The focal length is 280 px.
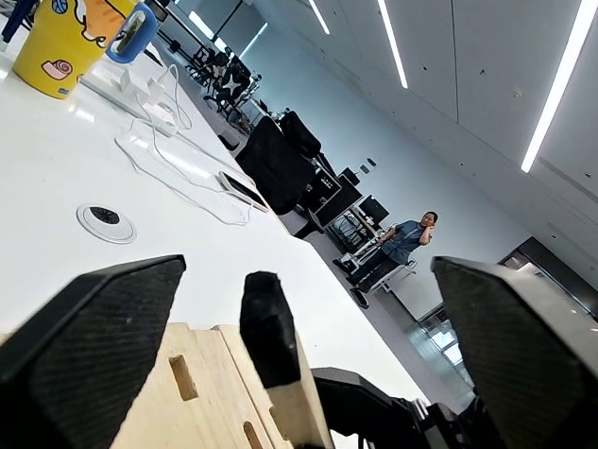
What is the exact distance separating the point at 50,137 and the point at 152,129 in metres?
0.286

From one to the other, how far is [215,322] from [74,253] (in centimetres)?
14.6

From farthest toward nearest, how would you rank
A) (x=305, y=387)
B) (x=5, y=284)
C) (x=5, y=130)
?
(x=5, y=130)
(x=5, y=284)
(x=305, y=387)

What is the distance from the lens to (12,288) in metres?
0.194

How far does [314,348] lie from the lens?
0.429 m

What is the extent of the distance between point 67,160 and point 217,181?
14.08 inches

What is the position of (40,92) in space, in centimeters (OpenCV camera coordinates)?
(-35.7, -18.2, 41.1)

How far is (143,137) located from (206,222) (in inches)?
8.71

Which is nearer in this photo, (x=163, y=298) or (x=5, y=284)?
(x=163, y=298)

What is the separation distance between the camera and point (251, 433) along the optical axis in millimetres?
222

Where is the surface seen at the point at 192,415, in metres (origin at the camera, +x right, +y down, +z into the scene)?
(-0.075, 0.134, 0.194)

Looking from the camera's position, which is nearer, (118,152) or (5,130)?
(5,130)

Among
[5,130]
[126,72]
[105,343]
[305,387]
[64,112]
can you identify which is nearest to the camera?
[105,343]

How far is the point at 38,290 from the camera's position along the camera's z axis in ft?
0.675

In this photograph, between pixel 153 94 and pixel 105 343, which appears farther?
pixel 153 94

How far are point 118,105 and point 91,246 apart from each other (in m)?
0.429

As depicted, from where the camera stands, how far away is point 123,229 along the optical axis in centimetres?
31.9

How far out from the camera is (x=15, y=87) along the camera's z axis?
37.5 centimetres

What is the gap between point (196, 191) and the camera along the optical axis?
548mm

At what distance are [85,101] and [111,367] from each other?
585 mm

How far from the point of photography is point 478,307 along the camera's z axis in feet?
0.214

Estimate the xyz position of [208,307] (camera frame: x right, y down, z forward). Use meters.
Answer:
(-0.104, 0.096, 0.324)

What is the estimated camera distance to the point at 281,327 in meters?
0.070
